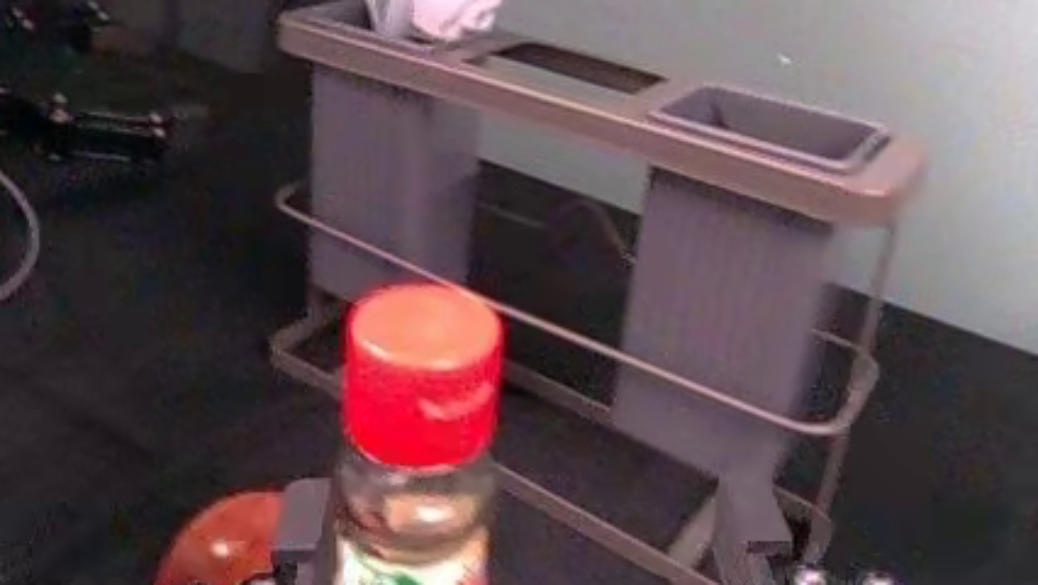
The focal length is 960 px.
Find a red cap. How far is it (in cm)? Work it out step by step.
Position in the image: (425, 344)
Edges: (420, 467), (426, 284)
Apparent span = √((426 - 420)² + (467 - 284)²) = 183 px
True span ≈ 3.6 cm
Distance = focal length × true span / apparent span = 960 × 3.6 / 183 = 18.9 cm
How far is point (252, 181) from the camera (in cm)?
60.9
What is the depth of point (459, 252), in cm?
40.8
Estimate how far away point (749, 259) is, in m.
0.296
